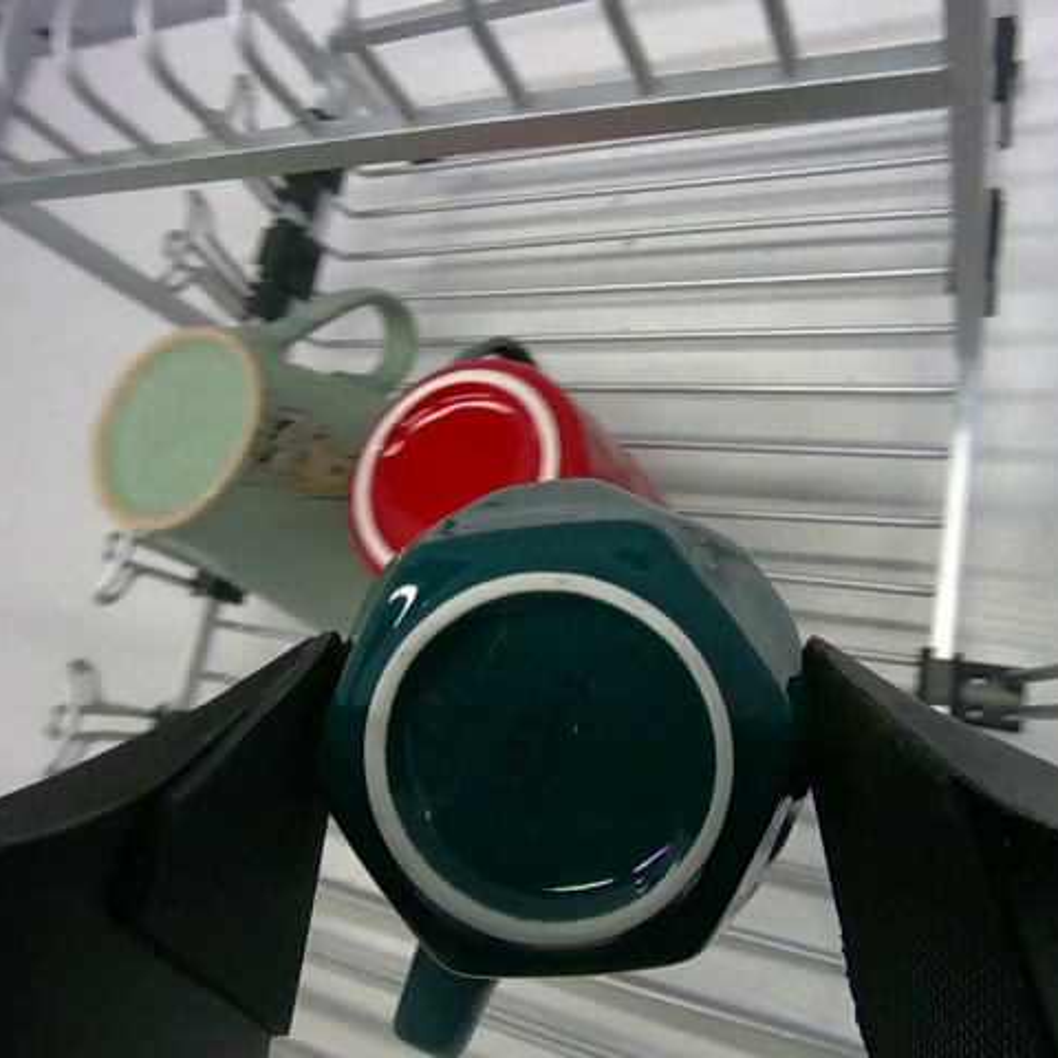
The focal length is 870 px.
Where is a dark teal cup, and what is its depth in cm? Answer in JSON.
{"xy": [567, 748], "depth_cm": 10.5}
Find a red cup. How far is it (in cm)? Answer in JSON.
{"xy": [479, 428], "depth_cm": 26.1}
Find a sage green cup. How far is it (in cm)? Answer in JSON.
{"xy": [230, 441], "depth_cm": 26.9}
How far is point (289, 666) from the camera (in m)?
0.133
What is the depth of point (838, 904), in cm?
12.8
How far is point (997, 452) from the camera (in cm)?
32.3
